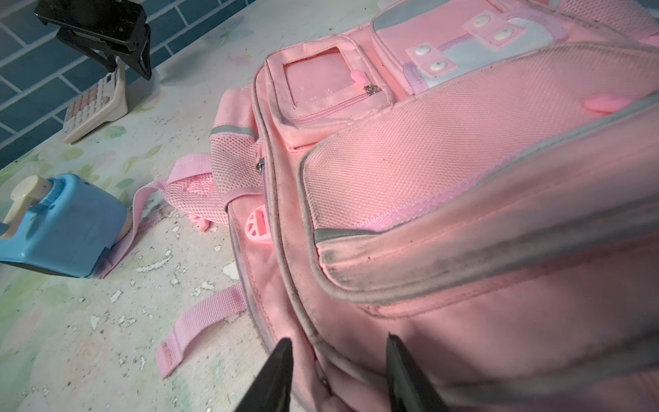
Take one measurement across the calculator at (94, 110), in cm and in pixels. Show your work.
Physical size ≈ 13.2 cm
Edge pixels: (63, 140), (125, 83)
Size in the image = √((125 - 63)² + (140 - 83)²) = 84 px
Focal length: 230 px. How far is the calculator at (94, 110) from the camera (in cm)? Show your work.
Distance from the camera = focal length · physical size / size in the image = 230 · 13.2 / 84 = 36.1 cm
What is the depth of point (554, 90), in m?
0.149
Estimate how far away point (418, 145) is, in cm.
15.3
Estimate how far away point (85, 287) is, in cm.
24.3
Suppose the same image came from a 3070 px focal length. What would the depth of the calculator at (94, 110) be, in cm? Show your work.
Distance from the camera = focal length · physical size / size in the image = 3070 · 13.2 / 84 = 482.4 cm
